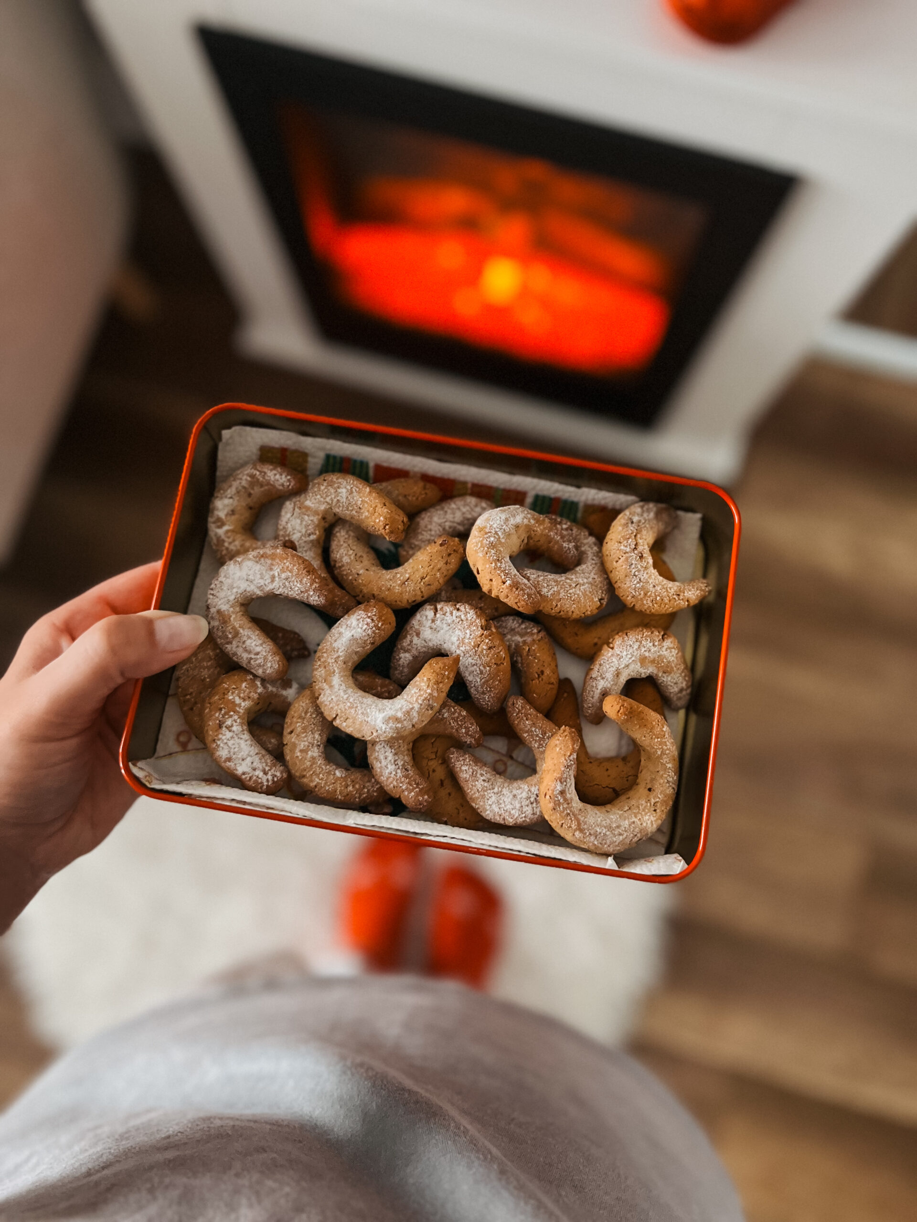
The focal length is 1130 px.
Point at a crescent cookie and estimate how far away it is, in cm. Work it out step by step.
Location: (625, 806)
Opposite edges: (562, 836), (666, 725)
Size in pixels = √((666 − 562)² + (836 − 725)²) = 152 px
Actual size ≈ 5.8 cm
Distance from the camera = focal length × actual size ÷ size in pixels = 1130 × 5.8 ÷ 152 = 43.1 cm
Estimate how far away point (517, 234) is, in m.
0.677
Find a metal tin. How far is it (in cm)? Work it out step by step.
Location: (496, 462)
Opposite edges: (169, 535), (721, 653)
Size in pixels = √((721 − 169)² + (653 − 535)²) = 564 px
Actual size ≈ 22.8 cm
Distance from the camera = focal length × actual size ÷ size in pixels = 1130 × 22.8 ÷ 564 = 45.7 cm
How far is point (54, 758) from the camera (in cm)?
47.5
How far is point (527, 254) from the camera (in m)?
0.692
